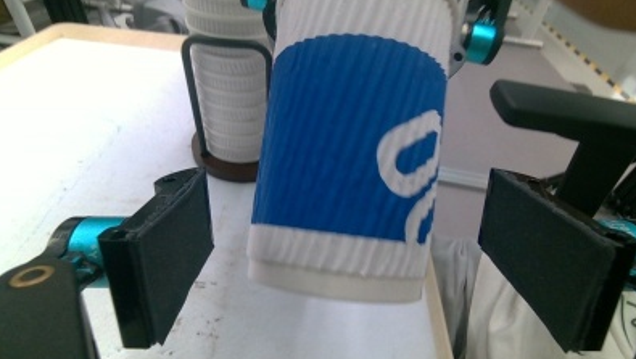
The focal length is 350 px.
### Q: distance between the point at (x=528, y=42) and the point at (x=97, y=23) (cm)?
293.2cm or so.

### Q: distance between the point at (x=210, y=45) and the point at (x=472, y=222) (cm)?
114.4cm or so.

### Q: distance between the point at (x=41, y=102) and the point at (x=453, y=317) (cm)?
50.3cm or so.

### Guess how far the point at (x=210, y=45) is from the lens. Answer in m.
0.254m or so.

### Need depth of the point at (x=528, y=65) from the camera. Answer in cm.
It's roughly 232.4cm from the lens.

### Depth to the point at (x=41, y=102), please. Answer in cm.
Depth: 39.4cm.

